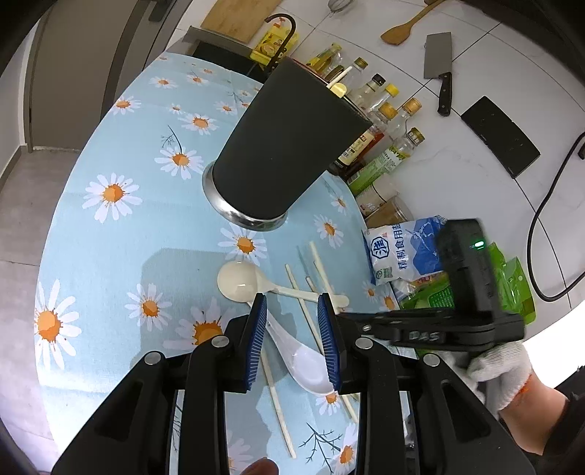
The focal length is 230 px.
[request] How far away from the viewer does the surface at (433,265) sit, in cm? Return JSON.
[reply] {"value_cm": 32.1}
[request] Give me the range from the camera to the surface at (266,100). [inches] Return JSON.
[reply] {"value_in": 6.4}
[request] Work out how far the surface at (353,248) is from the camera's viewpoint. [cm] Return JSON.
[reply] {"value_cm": 35.8}
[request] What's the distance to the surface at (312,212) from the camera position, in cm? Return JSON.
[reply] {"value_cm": 33.9}
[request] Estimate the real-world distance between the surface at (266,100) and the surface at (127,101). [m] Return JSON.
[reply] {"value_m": 0.254}
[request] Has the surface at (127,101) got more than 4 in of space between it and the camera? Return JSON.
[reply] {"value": true}
